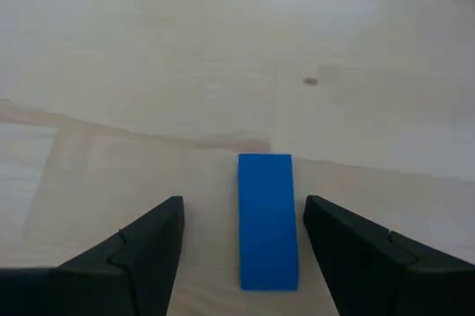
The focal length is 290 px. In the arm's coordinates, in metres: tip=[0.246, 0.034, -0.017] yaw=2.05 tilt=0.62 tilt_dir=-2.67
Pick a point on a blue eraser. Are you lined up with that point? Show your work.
Blue eraser: pixel (268, 220)
Going straight down, the gripper lands at: (246, 210)
Gap right in the image ≈ 0.008 m
Gap up in the image ≈ -0.005 m
Image right, in the arm's axes = (cos(yaw), sin(yaw)) = (cos(2.05), sin(2.05)) = (-0.461, 0.887)
Image up, in the arm's axes = (-sin(yaw), cos(yaw)) = (-0.887, -0.461)
Move = gap right × image right + gap up × image up = 0.008 × (-0.461, 0.887) + (-0.005) × (-0.887, -0.461) = (0.001, 0.009) m
Goal = tip + move = (0.246, 0.034) + (0.001, 0.009) = (0.247, 0.043) m
Distance to move = √(0.001² + 0.009²) = 0.009 m
Lined up (within 0.02 m)? 0.009 < 0.02, so yes
